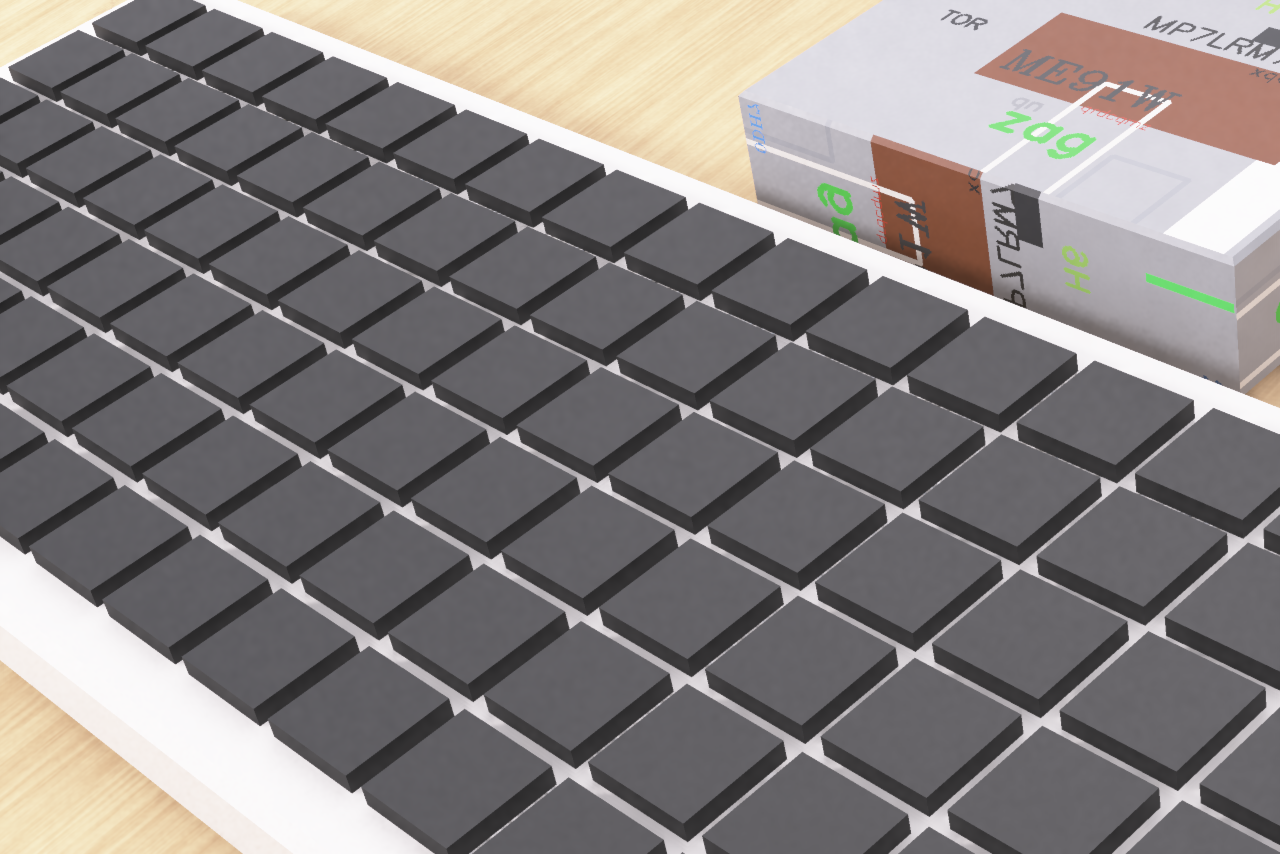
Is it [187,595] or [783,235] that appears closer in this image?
[187,595]

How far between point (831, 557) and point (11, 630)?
111mm

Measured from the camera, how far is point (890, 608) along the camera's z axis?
29.3cm

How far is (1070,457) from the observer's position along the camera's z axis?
0.312 metres

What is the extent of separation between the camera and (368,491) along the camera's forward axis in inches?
13.23

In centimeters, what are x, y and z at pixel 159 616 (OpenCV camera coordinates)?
(-6.2, 2.5, 31.7)

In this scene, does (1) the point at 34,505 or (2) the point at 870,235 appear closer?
(1) the point at 34,505

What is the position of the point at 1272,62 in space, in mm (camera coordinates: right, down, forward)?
(94, -54, 364)

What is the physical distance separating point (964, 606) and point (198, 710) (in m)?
0.096

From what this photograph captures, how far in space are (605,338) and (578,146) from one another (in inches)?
2.43

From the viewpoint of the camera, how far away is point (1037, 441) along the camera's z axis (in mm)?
316

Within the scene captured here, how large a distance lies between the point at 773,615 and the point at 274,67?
0.186m

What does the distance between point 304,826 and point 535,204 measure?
0.129 metres

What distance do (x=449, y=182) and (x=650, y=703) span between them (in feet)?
0.432

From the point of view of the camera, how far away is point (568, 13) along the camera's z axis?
47.2cm

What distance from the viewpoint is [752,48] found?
0.447 meters

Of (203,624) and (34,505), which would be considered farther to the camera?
(34,505)

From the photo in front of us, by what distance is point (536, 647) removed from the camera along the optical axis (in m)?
0.302

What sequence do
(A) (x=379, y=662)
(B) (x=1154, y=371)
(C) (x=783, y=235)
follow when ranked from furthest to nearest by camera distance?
(C) (x=783, y=235)
(B) (x=1154, y=371)
(A) (x=379, y=662)

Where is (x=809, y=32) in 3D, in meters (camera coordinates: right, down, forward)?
(0.031, -0.072, 0.448)

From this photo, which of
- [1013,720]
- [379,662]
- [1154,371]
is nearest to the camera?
[1013,720]

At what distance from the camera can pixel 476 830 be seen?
277 millimetres

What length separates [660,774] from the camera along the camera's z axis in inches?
10.92
